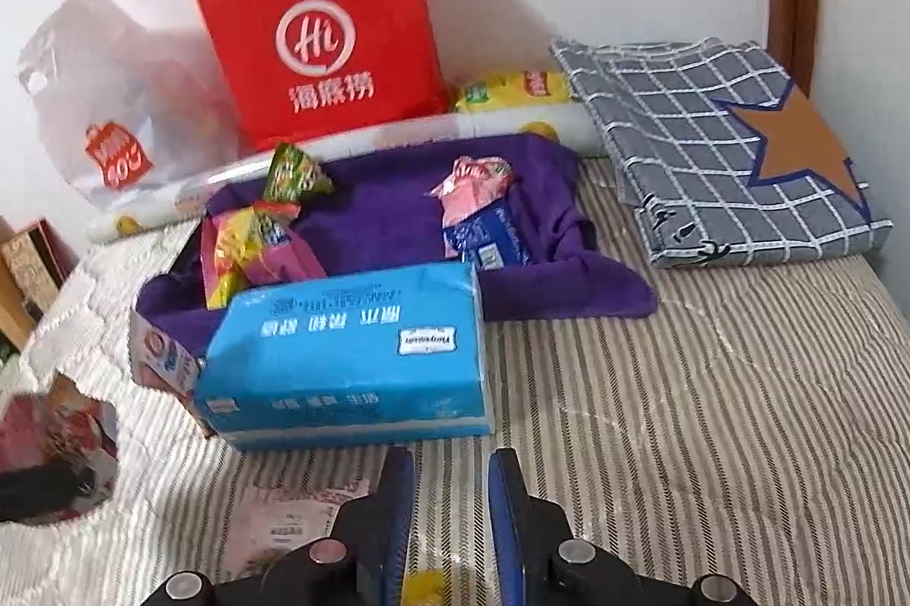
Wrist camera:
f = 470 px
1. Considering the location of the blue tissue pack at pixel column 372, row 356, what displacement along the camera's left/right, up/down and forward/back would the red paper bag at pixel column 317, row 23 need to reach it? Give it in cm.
Right: 9.2 cm, down: 32.2 cm, back: 15.2 cm
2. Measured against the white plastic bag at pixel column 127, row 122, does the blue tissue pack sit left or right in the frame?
Right
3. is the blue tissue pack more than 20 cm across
No
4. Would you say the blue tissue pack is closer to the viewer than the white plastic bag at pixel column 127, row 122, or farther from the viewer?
Closer
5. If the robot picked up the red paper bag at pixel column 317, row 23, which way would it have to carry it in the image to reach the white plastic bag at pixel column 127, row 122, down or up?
Down
